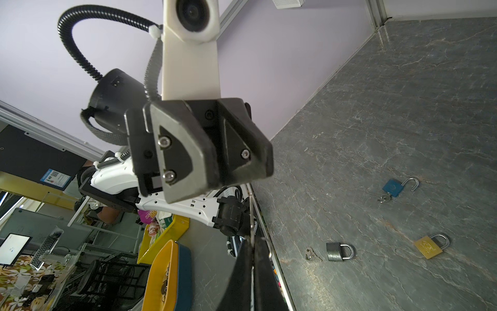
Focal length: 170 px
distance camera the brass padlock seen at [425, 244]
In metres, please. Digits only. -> 0.279
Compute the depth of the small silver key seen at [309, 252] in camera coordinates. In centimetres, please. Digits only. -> 40.1
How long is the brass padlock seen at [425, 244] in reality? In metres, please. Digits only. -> 0.046
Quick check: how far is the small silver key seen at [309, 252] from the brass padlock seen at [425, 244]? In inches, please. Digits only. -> 8.1
